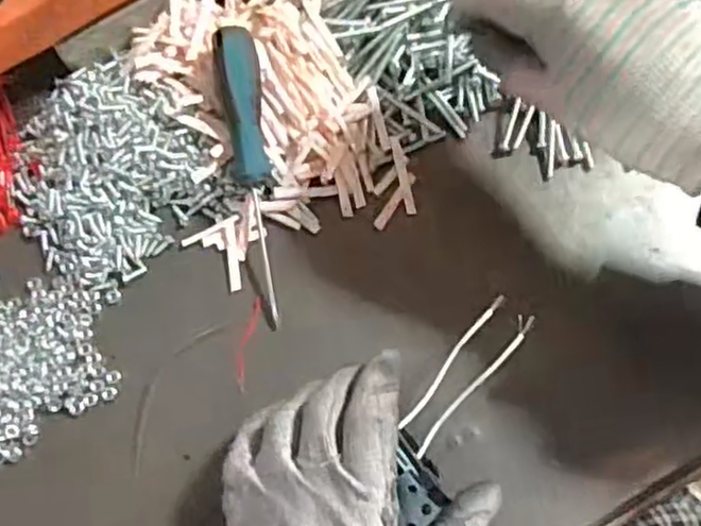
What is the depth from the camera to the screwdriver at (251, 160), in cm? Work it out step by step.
Opposite edges: (231, 25), (270, 329)
Real size across the view ≈ 16.2 cm
Size in pixels = sqrt((270 - 231)^2 + (329 - 25)^2) = 306 px
Focal length ≈ 740 px
Depth = focal length * real size / size in pixels = 740 * 16.2 / 306 = 39.2 cm
